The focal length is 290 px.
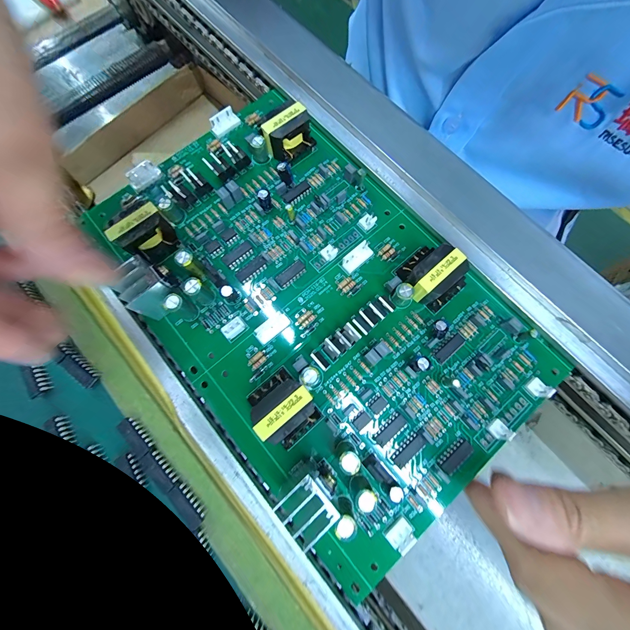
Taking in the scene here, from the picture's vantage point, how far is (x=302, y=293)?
0.558 feet

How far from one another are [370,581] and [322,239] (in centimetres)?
17.6

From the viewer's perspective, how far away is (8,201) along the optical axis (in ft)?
0.293

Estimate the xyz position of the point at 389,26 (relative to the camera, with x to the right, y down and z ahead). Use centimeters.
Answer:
(4.6, -17.7, 17.4)

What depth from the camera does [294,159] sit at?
0.621 feet

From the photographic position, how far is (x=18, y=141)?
0.085 m

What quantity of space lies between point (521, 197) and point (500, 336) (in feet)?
0.344

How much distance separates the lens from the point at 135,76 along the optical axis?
310 millimetres

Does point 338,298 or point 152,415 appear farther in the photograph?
point 338,298

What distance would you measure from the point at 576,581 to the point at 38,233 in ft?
0.726

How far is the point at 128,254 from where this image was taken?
0.516 feet

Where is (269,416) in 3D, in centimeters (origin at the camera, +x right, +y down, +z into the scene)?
(-2.1, 4.7, 13.5)

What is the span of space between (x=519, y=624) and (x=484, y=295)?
25.1cm

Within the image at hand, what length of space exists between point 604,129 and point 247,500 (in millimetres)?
258

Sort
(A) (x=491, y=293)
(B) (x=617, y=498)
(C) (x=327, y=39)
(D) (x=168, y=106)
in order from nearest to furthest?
(B) (x=617, y=498)
(A) (x=491, y=293)
(D) (x=168, y=106)
(C) (x=327, y=39)

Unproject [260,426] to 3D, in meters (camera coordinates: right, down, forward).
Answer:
(-0.025, 0.051, 0.134)

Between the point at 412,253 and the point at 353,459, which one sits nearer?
the point at 353,459

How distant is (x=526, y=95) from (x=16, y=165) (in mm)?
236

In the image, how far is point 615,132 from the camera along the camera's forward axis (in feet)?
0.468

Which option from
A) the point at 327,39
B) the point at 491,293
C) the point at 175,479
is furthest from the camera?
the point at 327,39

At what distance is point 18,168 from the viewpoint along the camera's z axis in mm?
88

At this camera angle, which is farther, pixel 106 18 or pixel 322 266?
pixel 106 18

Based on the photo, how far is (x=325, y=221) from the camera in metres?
0.180
